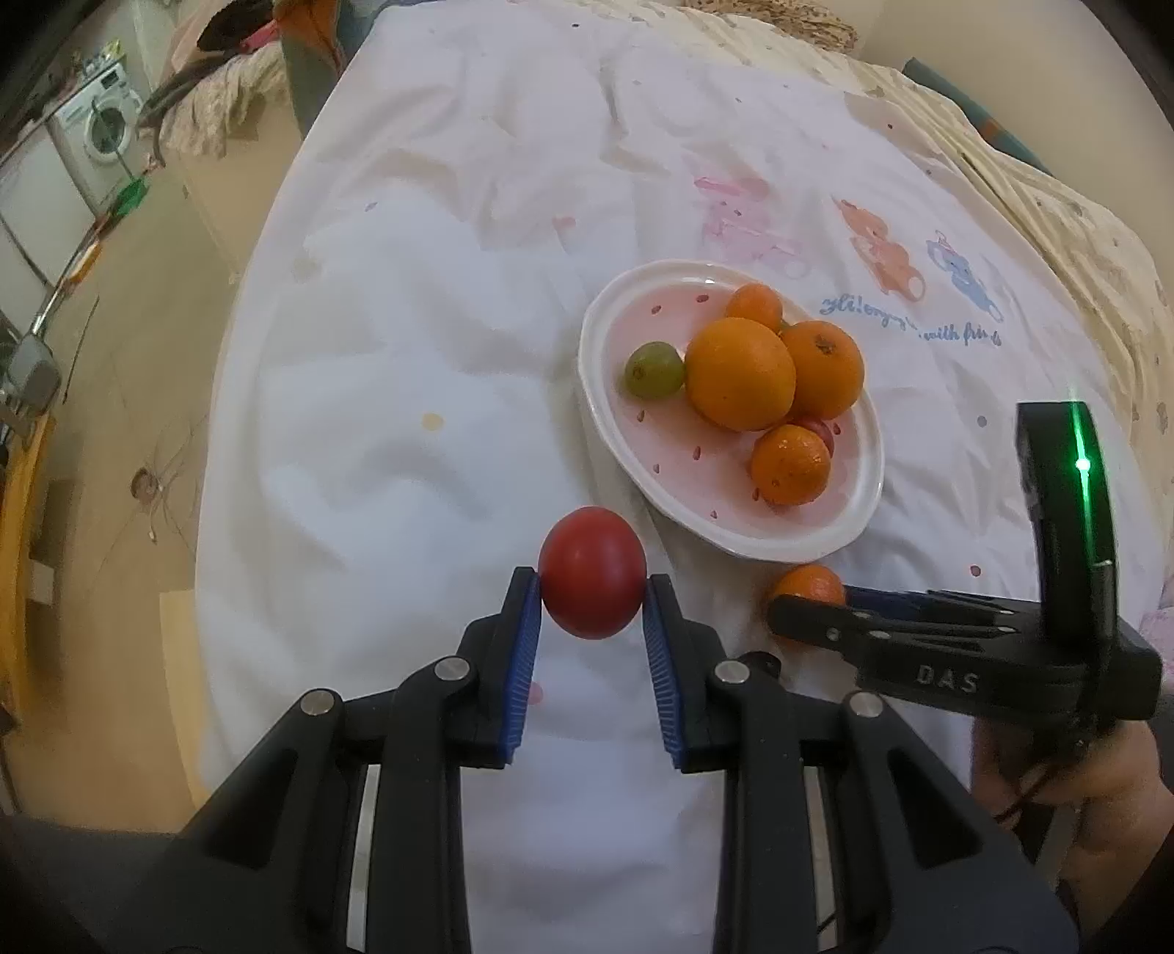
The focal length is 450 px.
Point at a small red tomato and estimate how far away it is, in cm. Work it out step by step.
Position in the image: (593, 568)
Endpoints: (592, 506), (592, 638)
Size in pixels = 638 - 506 = 132 px
Physical size ≈ 3.8 cm
Distance from the camera = focal length × physical size / size in pixels = 450 × 3.8 / 132 = 13.0 cm
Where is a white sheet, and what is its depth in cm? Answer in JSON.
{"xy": [499, 157], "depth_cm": 28.8}
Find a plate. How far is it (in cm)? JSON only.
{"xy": [682, 461], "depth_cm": 23.3}
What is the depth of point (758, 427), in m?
0.22
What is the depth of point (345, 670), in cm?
14.8
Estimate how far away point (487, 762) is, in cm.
6.5
